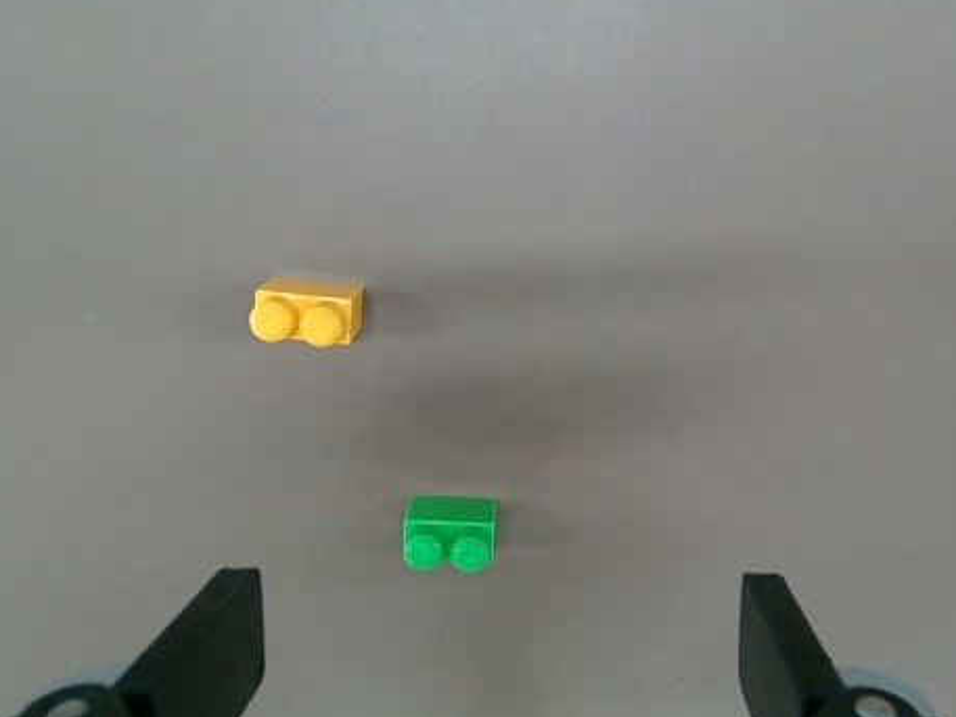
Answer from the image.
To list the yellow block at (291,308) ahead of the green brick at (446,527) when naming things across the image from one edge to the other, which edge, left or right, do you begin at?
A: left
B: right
A
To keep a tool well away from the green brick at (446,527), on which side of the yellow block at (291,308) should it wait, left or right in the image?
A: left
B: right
A
